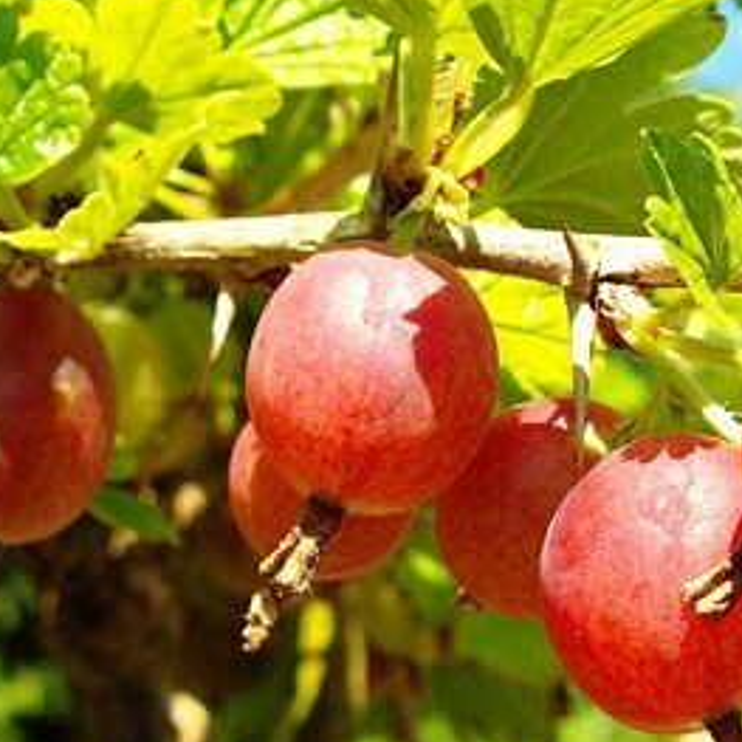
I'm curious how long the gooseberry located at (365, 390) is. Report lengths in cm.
Around 2.4 centimetres
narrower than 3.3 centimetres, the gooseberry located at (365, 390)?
Yes
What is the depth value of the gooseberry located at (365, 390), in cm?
Around 18.8 centimetres
